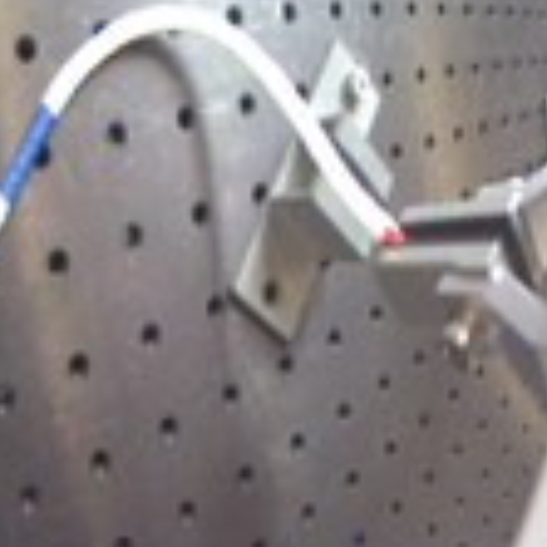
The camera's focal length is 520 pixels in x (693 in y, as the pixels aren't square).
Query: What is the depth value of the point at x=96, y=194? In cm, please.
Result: 15.3cm
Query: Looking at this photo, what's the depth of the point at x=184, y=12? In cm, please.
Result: 15.3cm
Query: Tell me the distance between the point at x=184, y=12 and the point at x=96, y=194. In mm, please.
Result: 51mm
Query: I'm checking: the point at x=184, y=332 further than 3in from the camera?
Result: Yes
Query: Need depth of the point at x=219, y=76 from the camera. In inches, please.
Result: 6.9in
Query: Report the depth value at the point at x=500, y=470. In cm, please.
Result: 29.4cm
